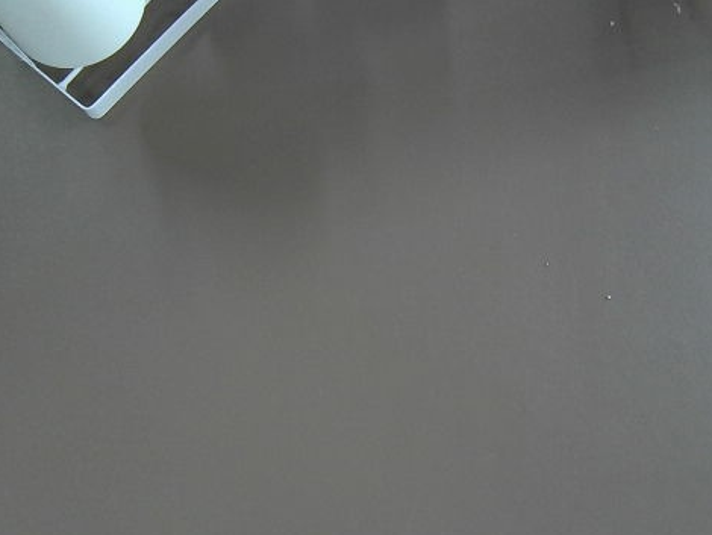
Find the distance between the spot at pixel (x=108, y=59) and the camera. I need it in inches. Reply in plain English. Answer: The spot at pixel (x=108, y=59) is at a depth of 18.2 in.
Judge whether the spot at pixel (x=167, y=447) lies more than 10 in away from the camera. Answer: Yes.
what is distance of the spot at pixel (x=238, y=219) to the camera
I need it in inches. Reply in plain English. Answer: The camera is separated from the spot at pixel (x=238, y=219) by 17.3 in.
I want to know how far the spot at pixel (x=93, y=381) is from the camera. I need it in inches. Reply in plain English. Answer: The spot at pixel (x=93, y=381) is at a depth of 16.5 in.
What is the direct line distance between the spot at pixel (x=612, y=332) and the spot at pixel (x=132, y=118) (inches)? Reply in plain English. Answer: Going straight from the spot at pixel (x=612, y=332) to the spot at pixel (x=132, y=118) covers 12.8 in.
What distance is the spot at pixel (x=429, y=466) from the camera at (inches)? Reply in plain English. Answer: The picture puts the spot at pixel (x=429, y=466) at a depth of 15.8 in.
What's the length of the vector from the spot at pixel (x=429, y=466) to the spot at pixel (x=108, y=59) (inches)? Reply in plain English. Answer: Measured in 3D, the distance from the spot at pixel (x=429, y=466) to the spot at pixel (x=108, y=59) is 12.7 in.
